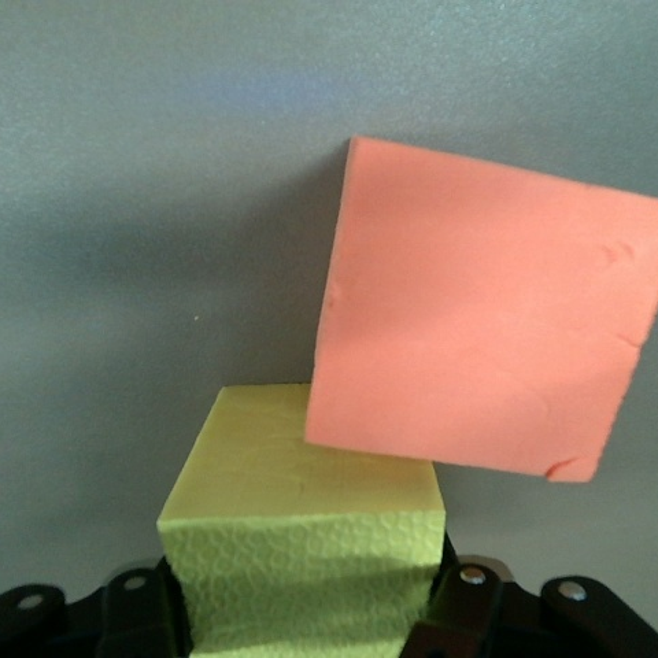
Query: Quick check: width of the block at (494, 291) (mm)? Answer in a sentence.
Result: The real width of the block at (494, 291) is roughly 60 millimetres.
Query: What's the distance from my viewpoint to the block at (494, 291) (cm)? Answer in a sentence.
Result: The block at (494, 291) appears at a camera distance of 9 centimetres.
